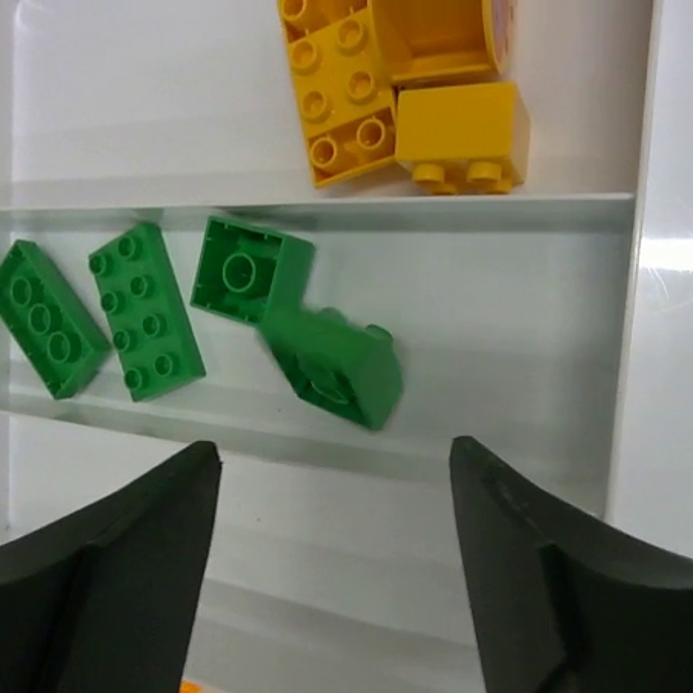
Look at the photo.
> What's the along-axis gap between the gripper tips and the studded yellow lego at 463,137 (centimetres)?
6.9
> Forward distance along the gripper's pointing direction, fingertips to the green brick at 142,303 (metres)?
0.090
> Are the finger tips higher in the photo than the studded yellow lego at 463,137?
No
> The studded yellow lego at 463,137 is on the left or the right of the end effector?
right
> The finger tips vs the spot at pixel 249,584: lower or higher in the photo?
Higher
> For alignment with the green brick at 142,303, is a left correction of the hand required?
Yes
